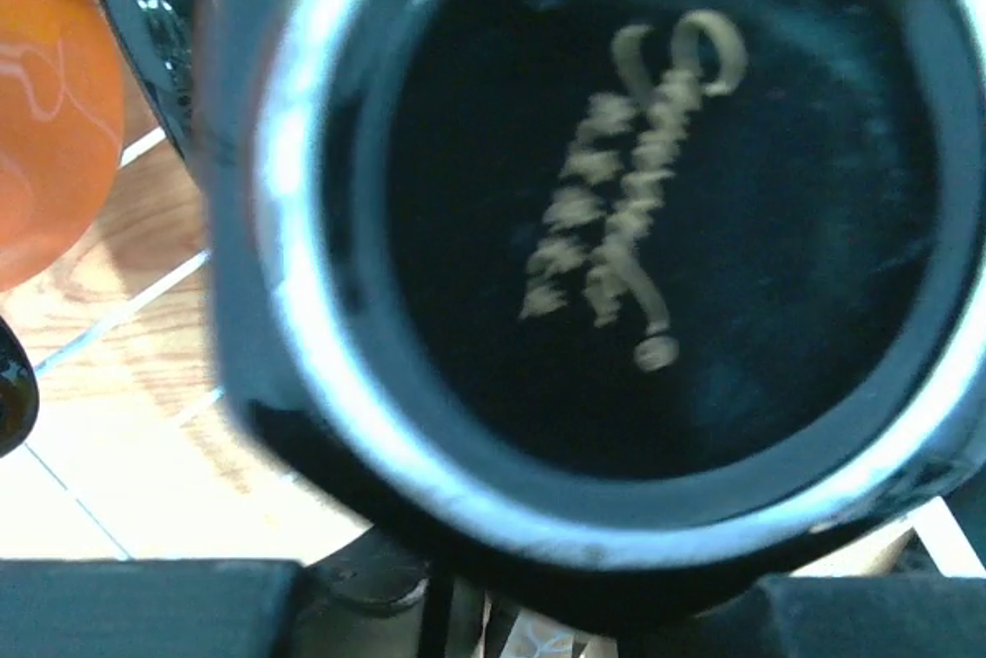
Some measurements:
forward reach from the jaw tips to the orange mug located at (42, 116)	3 centimeters
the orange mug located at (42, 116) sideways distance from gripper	9 centimeters left
